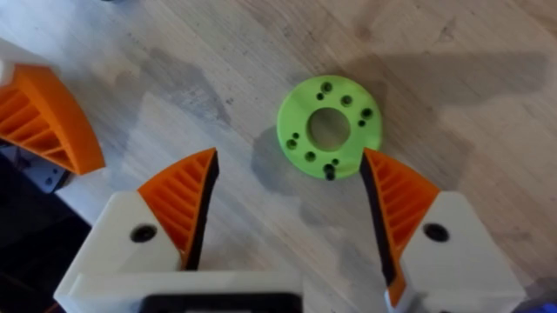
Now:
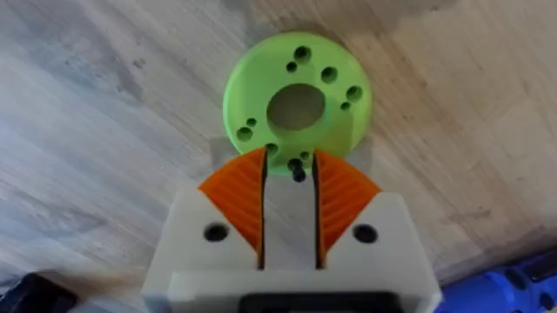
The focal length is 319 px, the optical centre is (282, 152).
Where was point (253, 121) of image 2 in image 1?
[297, 135]
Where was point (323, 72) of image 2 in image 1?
[342, 99]
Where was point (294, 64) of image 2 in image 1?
[321, 94]
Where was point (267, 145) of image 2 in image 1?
[308, 153]
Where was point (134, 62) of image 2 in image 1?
[227, 100]
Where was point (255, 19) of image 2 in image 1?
[299, 70]
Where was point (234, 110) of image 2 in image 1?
[283, 127]
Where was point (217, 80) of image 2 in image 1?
[275, 110]
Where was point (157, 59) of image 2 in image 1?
[240, 98]
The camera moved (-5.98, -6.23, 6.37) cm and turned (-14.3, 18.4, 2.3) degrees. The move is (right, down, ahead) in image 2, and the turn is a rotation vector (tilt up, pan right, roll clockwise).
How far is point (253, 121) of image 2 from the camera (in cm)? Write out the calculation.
Match in image 1: (297, 135)
Lens distortion: small
With the camera's turn undone = (297, 135) rotated by (14.3, -18.4, -2.3) degrees = (187, 51)
Shift in y = 51 − 121 = -70 px
Pixels from centre = 51 − 152 = -101 px
Depth = (focal length × move down − pixels from centre × move ahead) / shift = (319 × (-6.23) − (-101) × 6.37) / (-70) = (-1987.37 − (-643.37)) / (-70) = -1344 / (-70) = 19.2 cm
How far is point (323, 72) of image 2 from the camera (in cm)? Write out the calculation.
Match in image 1: (342, 99)
Lens distortion: small
With the camera's turn undone = (342, 99) rotated by (14.3, -18.4, -2.3) degrees = (235, 11)
Shift in x = 235 − 323 = -88 px
Pixels from centre = 235 − 282 = -47 px
Depth = (focal length × move right − pixels from centre × move ahead) / shift = (319 × (-5.98) − (-47) × 6.37) / (-88) = (-1907.62 − (-299.39)) / (-88) = -1608.23 / (-88) = 18.3 cm
